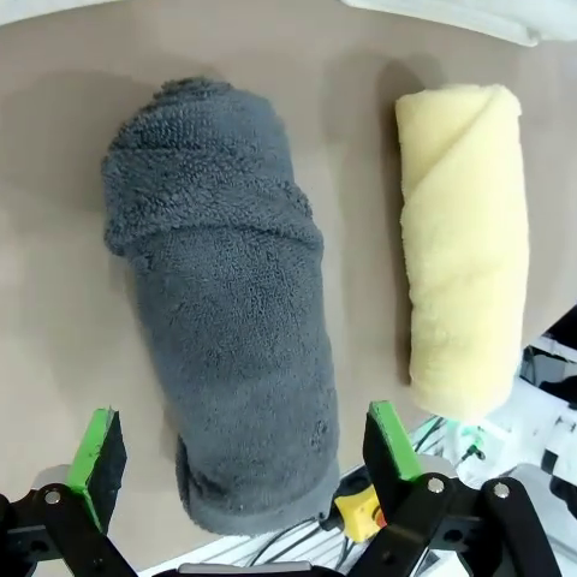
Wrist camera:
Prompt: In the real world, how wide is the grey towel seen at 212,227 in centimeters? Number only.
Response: 6.9

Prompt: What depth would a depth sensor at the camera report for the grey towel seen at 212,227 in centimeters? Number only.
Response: 13.5

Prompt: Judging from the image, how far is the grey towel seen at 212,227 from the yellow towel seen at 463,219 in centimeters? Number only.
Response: 15.7

